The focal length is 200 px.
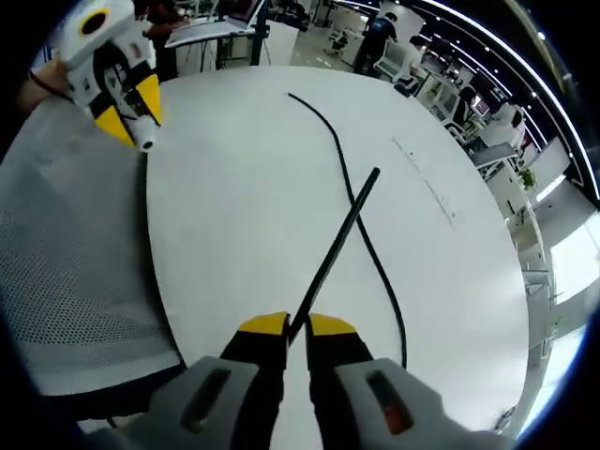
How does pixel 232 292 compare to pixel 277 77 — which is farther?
pixel 277 77

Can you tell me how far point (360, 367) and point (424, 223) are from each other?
1.234 ft

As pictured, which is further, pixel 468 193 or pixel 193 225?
pixel 468 193

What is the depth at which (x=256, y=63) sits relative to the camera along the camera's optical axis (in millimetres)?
568

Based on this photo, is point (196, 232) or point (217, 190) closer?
point (196, 232)

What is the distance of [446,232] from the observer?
0.359m

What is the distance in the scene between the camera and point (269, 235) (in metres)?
0.257

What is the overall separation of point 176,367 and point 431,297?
39.6 cm

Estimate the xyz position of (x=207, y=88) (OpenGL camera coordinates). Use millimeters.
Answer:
(-242, 362, -381)

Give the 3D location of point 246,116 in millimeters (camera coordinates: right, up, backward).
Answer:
(-112, 227, -352)

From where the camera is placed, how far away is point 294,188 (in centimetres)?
29.9

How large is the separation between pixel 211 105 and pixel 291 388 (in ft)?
1.738

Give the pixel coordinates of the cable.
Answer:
(330, 256)

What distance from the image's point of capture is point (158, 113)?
4.42 inches

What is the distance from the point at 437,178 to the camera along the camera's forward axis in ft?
1.447

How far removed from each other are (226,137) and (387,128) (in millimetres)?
431

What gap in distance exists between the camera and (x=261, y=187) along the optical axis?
0.936 ft

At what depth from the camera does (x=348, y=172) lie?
34.5cm
